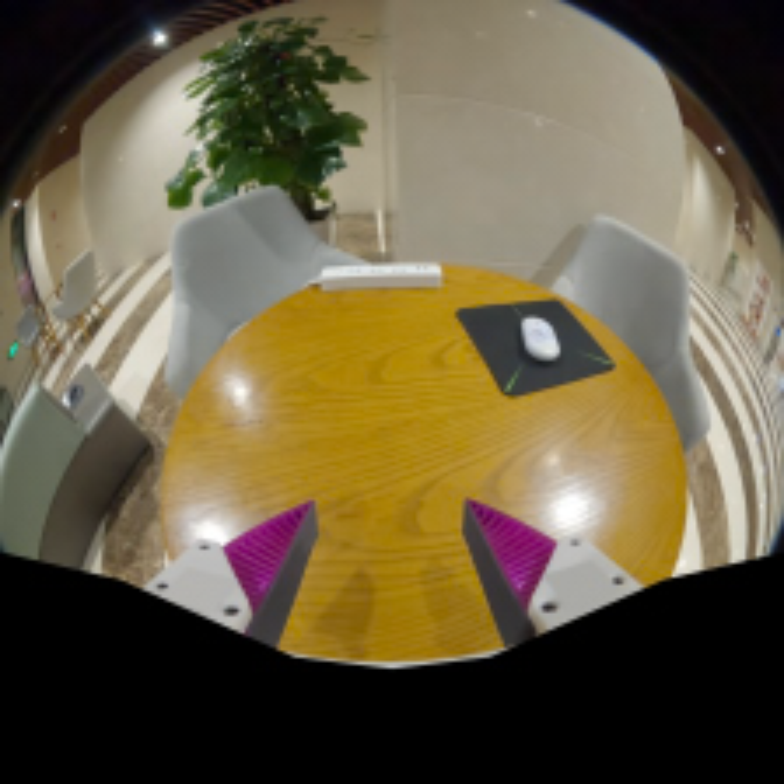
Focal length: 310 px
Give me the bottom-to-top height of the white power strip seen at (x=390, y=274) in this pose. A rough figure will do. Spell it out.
Three centimetres

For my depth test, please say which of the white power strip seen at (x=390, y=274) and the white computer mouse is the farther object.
The white power strip

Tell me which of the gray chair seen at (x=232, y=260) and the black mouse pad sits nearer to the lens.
The black mouse pad

